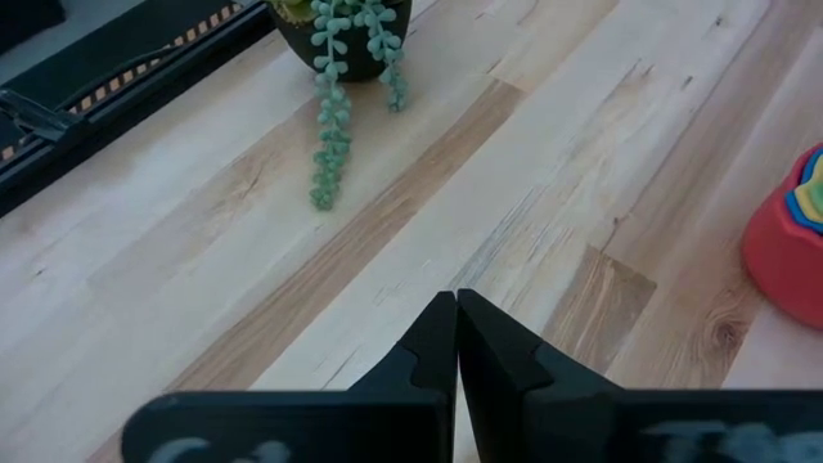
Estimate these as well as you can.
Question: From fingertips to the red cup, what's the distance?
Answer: ~17.2 cm.

